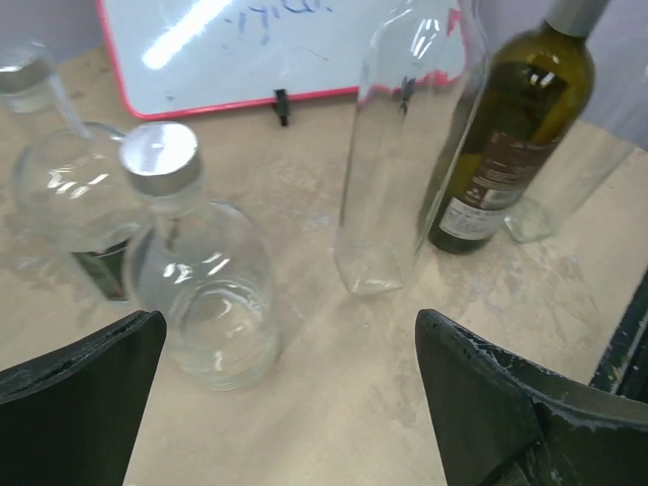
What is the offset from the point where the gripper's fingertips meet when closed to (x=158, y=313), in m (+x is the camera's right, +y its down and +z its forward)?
(-0.043, -0.003, -0.003)

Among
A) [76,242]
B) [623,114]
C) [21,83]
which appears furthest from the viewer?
[623,114]

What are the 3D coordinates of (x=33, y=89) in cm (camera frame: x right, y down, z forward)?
(-14.9, -7.8, 21.6)

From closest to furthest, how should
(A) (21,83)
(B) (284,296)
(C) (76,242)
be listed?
(A) (21,83), (C) (76,242), (B) (284,296)

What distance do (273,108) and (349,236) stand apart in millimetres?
262

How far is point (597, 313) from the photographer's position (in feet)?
1.359

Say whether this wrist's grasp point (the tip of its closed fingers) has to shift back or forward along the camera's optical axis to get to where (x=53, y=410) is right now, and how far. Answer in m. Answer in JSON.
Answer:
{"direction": "back", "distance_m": 0.064}

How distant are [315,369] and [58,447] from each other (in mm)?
295

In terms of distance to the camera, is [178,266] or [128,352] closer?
[128,352]

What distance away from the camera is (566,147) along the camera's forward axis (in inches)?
14.32

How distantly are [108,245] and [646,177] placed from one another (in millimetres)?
570

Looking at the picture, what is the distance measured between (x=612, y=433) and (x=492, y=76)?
0.286m

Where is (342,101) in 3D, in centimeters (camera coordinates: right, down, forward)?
(2.3, -17.7, 54.7)

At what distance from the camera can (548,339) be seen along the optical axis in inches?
15.61

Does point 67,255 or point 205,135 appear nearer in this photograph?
point 67,255

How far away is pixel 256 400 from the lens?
1.154ft

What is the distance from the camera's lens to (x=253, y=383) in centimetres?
35.9

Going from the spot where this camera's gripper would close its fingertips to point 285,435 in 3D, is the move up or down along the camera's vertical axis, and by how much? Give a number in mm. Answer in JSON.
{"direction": "down", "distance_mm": 125}

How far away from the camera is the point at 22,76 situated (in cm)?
20.9

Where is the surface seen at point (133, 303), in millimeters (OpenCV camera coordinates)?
(-114, 36, 254)

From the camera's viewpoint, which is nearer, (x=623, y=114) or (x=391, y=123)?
(x=391, y=123)

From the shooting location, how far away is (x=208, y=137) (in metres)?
0.503

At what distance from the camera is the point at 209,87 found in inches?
19.26

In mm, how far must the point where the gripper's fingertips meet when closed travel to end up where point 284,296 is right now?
257

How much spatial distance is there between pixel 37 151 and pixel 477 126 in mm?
296

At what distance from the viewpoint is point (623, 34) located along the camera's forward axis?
298 millimetres

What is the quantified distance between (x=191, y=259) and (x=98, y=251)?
106 millimetres
